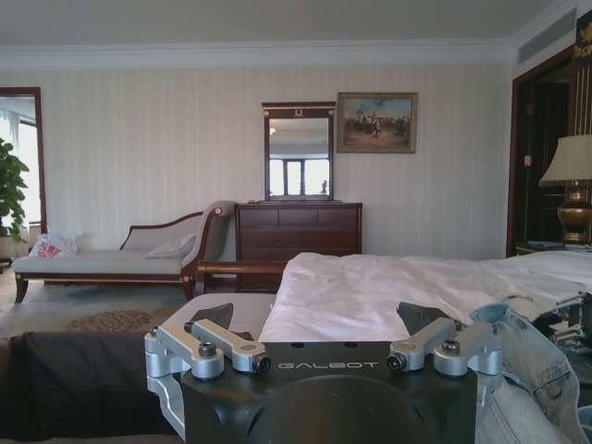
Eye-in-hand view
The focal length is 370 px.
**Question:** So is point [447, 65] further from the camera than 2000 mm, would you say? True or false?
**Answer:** True

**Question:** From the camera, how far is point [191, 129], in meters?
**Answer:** 3.739 m

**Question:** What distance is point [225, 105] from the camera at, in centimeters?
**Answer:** 371.4 cm

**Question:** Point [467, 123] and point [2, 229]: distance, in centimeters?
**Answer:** 561.4 cm

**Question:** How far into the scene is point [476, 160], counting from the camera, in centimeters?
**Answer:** 368.0 cm

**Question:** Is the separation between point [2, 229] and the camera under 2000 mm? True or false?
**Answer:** False

